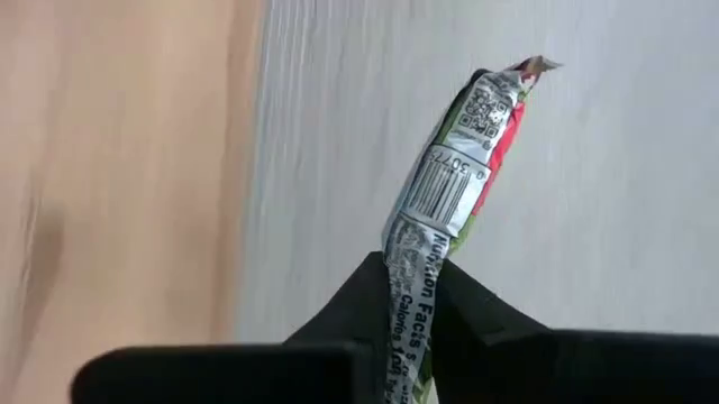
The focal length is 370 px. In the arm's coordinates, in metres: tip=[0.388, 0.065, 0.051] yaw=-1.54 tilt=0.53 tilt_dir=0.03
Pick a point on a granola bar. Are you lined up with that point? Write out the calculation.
Granola bar: pixel (449, 191)
Where the gripper would land: (386, 265)
Gap right in the picture ≈ 0.010 m
Gap up in the picture ≈ 0.017 m
Picture right, in the arm's axes = (cos(yaw), sin(yaw)) = (cos(-1.54), sin(-1.54)) = (0.031, -1.000)
Picture up, in the arm's axes = (-sin(yaw), cos(yaw)) = (1.000, 0.031)
Move = gap right * picture right + gap up * picture up = 0.010 * (0.031, -1.000) + 0.017 * (1.000, 0.031) = (0.017, -0.009) m
Target = tip + move = (0.388, 0.065) + (0.017, -0.009) = (0.405, 0.056) m
Distance to move = sqrt(0.017^2 + (-0.009)^2) = 0.019 m
Lined up (within 0.02 m)? 0.019 < 0.02, so yes
